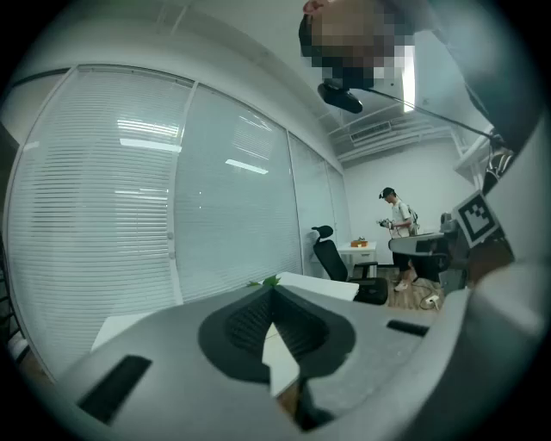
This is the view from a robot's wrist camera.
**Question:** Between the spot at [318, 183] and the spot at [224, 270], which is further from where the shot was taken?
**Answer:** the spot at [318, 183]

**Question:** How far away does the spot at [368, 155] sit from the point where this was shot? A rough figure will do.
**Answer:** about 9 ft

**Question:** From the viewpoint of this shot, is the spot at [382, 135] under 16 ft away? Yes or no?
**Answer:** yes

